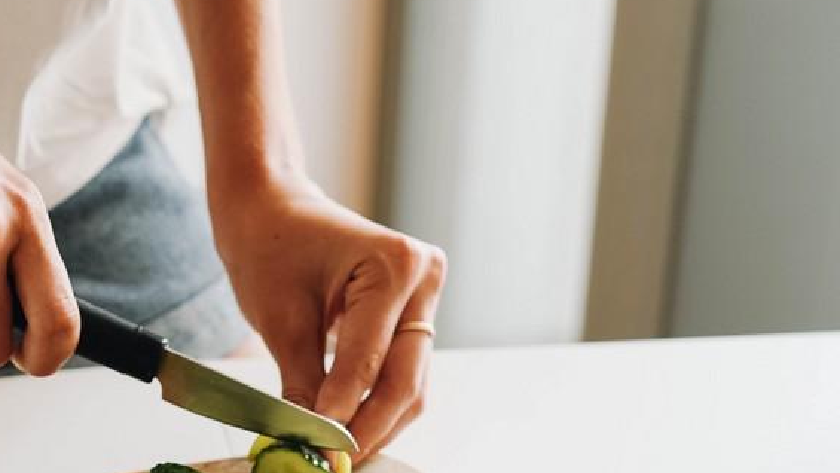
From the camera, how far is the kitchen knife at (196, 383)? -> 0.985 meters
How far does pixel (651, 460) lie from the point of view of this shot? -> 1.077 meters
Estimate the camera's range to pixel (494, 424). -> 1.124 meters
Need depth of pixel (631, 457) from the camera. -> 1.080 meters
